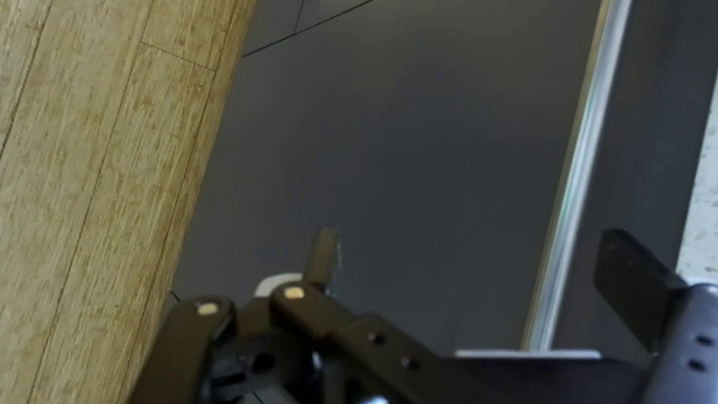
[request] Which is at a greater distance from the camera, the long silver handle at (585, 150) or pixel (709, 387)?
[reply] The long silver handle at (585, 150).
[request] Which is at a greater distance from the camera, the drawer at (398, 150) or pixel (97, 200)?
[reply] Pixel (97, 200).
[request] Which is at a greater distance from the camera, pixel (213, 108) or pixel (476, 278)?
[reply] Pixel (213, 108).
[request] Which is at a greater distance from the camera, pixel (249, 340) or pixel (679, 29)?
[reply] Pixel (679, 29).
